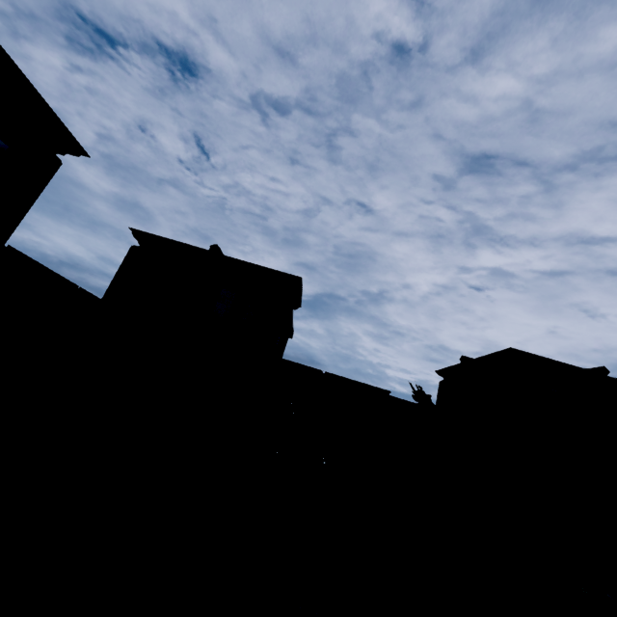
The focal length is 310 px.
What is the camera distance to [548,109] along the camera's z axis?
257ft

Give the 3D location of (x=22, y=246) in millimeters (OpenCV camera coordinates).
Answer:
(-71056, -15457, 76688)

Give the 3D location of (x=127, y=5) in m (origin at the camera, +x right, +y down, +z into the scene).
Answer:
(-43.87, -73.59, 74.88)

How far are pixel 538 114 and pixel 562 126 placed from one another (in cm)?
666

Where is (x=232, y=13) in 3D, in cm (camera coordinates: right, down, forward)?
(-1947, -7603, 7938)

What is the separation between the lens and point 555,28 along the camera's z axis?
73.6 metres

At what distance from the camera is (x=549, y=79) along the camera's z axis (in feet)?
252

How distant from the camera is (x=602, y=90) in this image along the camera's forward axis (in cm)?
7369

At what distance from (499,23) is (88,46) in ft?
332

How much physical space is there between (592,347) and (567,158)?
48.4 m

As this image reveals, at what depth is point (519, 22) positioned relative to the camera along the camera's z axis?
75.2m

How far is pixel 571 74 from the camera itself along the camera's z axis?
7519cm

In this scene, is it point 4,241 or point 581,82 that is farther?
point 581,82

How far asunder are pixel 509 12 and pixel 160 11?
282 ft

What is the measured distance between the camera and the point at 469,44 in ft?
259

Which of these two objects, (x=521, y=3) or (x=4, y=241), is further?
(x=521, y=3)

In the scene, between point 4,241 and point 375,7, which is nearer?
point 4,241

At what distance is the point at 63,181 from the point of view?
79188mm

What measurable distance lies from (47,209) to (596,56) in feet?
455

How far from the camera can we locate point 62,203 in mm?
79688

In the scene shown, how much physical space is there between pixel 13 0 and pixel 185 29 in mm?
35877
